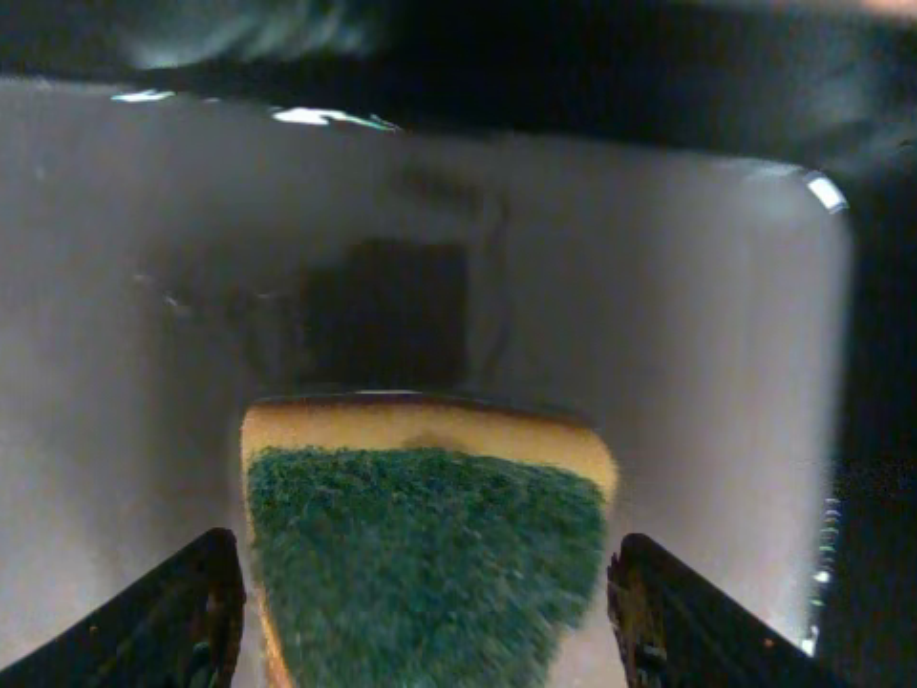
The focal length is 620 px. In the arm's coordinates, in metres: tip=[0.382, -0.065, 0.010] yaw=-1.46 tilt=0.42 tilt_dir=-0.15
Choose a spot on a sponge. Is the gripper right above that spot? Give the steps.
Sponge: at (423, 516)
Going straight down, the gripper lands at: (421, 564)
Error right in the picture ≈ -0.001 m
Error up in the picture ≈ 0.011 m
Picture right, in the arm's axes = (cos(yaw), sin(yaw)) = (cos(-1.46), sin(-1.46)) = (0.111, -0.994)
Picture up, in the arm's axes = (-sin(yaw), cos(yaw)) = (0.994, 0.111)
Move = error right · picture right + error up · picture up = -0.001 · (0.111, -0.994) + 0.011 · (0.994, 0.111) = (0.011, 0.002) m
Target = tip + move = (0.382, -0.065) + (0.011, 0.002) = (0.393, -0.063) m
Length of the move = √(0.011² + 0.002²) = 0.011 m
Lined up (within 0.02 m)? 0.011 < 0.02, so yes
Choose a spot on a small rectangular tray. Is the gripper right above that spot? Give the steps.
Small rectangular tray: at (2, 344)
Going straight down, the gripper lands at: (421, 564)
Error right in the picture ≈ -0.068 m
Error up in the picture ≈ 0.033 m
Picture right, in the arm's axes = (cos(yaw), sin(yaw)) = (cos(-1.46), sin(-1.46)) = (0.111, -0.994)
Picture up, in the arm's axes = (-sin(yaw), cos(yaw)) = (0.994, 0.111)
Move = error right · picture right + error up · picture up = -0.068 · (0.111, -0.994) + 0.033 · (0.994, 0.111) = (0.025, 0.071) m
Target = tip + move = (0.382, -0.065) + (0.025, 0.071) = (0.407, 0.006) m
Length of the move = √(0.025² + 0.071²) = 0.075 m
Lined up (within 0.02 m)? 0.075 ≥ 0.02, so no
